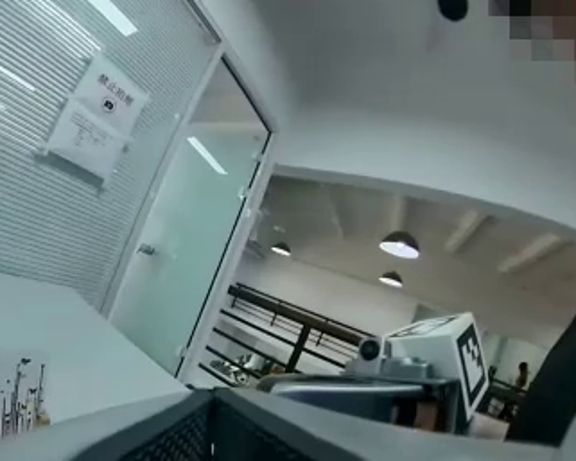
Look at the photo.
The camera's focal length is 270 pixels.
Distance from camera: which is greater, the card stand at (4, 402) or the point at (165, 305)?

point at (165, 305)

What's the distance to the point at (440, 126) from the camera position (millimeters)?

2155

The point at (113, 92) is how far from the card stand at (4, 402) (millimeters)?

1219

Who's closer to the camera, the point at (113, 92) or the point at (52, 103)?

point at (52, 103)

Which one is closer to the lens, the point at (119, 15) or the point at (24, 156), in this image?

point at (24, 156)

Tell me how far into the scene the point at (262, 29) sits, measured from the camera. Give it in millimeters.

1877

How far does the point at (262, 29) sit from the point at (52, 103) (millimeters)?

1705

